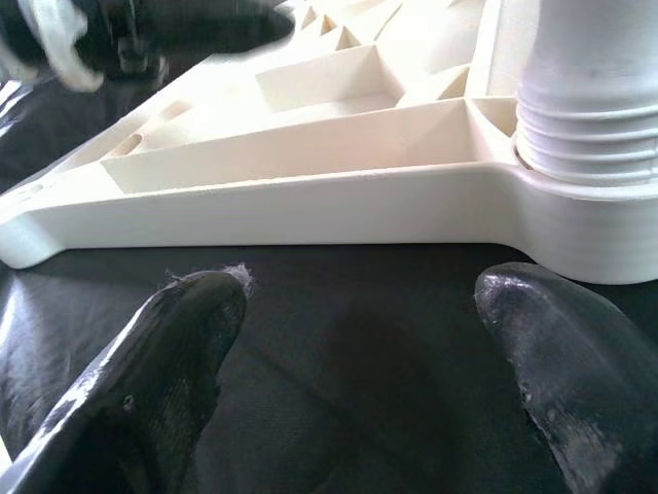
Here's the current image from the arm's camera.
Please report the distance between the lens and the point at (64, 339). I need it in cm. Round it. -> 21cm.
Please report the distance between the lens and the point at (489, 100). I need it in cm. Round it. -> 15cm.
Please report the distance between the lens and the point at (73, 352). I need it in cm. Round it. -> 20cm.
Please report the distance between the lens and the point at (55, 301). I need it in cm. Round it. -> 24cm.
